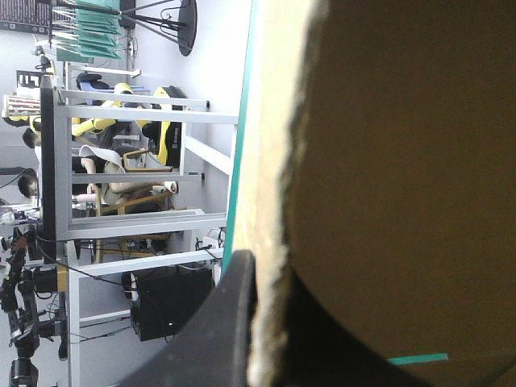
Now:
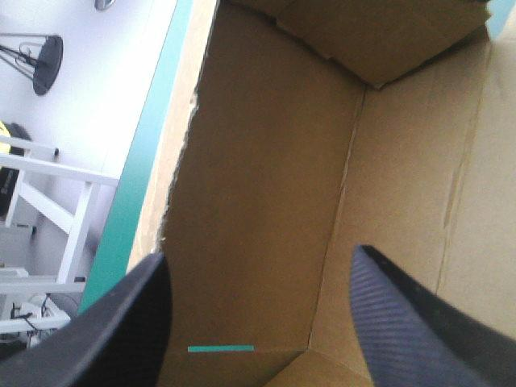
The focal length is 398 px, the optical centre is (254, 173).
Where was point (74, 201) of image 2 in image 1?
[228, 144]
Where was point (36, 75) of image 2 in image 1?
[180, 37]
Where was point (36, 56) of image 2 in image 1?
[176, 19]
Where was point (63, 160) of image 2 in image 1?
[214, 110]
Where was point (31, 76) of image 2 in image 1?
[175, 39]
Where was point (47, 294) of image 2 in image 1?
[221, 228]
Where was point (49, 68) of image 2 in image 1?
[189, 28]
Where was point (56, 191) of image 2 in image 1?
[213, 139]
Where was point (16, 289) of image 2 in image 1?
[197, 225]
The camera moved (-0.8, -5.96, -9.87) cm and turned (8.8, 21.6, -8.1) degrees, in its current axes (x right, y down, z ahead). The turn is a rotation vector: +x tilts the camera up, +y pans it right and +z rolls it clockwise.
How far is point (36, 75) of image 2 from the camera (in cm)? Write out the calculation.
In image 1: (180, 37)
Lens distortion: small
With the camera's turn undone = (180, 37) rotated by (-8.8, -21.6, 8.1) degrees = (31, 67)
Parallax in y = 67 − 75 = -8 px, too small to triangulate
Depth ≈ 340.9 cm
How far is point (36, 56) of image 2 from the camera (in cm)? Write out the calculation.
In image 1: (176, 19)
Lens distortion: small
With the camera's turn undone = (176, 19) rotated by (-8.8, -21.6, 8.1) degrees = (31, 48)
Parallax in y = 48 − 56 = -8 px, too small to triangulate
Depth ≈ 345.8 cm
